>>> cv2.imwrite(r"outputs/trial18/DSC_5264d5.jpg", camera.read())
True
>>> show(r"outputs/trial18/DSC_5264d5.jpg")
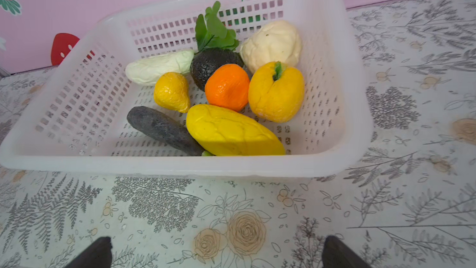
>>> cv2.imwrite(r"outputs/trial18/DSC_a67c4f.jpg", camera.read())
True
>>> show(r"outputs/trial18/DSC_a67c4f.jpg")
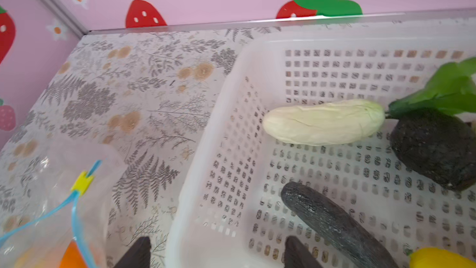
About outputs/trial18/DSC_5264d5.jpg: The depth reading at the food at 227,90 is 0.26 m.
